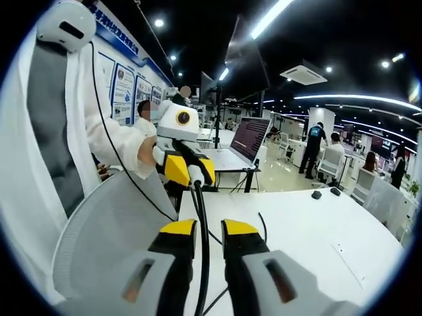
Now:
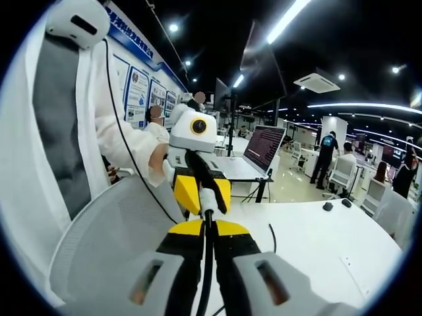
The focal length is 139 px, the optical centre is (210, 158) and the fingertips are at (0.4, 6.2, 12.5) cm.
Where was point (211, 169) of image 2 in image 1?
[196, 153]
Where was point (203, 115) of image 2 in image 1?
[187, 108]
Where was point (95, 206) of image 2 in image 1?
[89, 202]
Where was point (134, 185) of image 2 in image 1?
[124, 181]
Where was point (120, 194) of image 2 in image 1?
[111, 190]
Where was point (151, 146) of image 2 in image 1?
[138, 141]
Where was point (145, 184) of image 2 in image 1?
[133, 182]
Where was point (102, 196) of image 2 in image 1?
[95, 192]
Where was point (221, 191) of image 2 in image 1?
[206, 168]
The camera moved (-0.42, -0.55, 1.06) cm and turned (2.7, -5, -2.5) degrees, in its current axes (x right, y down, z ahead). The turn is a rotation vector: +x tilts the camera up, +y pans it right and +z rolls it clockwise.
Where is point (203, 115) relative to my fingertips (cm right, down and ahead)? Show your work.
Same point in image 1: (187, 108)
Lens distortion: small
With the camera's turn undone = (187, 108) rotated by (-2.7, 5, 2.5) degrees = (202, 115)
Shift in x = 202 − 203 = -1 px, too small to triangulate
Depth ≈ 21.8 cm
Right of the camera ≈ -1.2 cm
Down from the camera ≈ -7.0 cm
Offset = (right, down, depth) − fingertips = (-1.2, -7.0, 21.8) − (0.4, 6.2, 12.5) = (-1.6, -13.2, 9.3) cm
Would the fingertips close on that exact spot? no
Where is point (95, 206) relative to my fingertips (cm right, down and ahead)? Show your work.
Same point in image 1: (89, 202)
Lens distortion: too large to triangulate
Depth ≈ 17.5 cm
Right of the camera ≈ -20.6 cm
Down from the camera ≈ 8.6 cm
Offset = (right, down, depth) − fingertips = (-20.6, 8.6, 17.5) − (0.4, 6.2, 12.5) = (-21.0, 2.4, 5.0) cm
Would the fingertips close on that exact spot? no
